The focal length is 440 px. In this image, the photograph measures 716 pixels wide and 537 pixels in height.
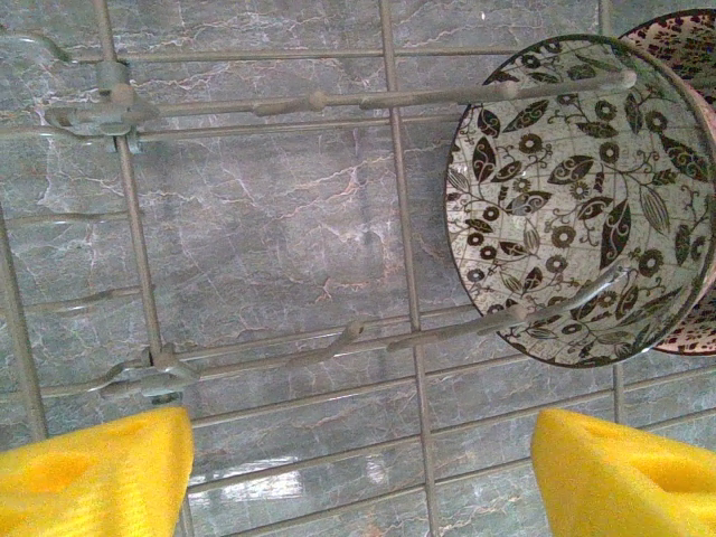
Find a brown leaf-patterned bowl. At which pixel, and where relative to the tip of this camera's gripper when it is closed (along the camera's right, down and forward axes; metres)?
[582,201], offset (0.100, -0.064, 0.105)

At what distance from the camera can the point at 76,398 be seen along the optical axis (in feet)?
0.650

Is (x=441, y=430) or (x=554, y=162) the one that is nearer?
(x=554, y=162)

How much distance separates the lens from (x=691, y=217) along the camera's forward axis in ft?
0.511

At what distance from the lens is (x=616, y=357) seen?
142mm

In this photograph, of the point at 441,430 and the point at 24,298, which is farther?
the point at 441,430

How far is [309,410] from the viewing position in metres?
0.224

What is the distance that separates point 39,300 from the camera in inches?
7.53

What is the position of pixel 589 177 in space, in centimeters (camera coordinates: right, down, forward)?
(10.1, -3.9, 19.4)

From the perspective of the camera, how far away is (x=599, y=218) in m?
0.193

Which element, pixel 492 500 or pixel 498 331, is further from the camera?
pixel 492 500

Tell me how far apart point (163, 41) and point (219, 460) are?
0.199 meters

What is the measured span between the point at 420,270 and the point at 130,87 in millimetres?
153

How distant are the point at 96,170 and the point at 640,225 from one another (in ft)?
0.766

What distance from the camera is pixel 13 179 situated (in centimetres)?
18.5

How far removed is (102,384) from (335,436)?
4.48 inches

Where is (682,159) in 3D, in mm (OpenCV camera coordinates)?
(115, -38, 156)

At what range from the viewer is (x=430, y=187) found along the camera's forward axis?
9.05 inches
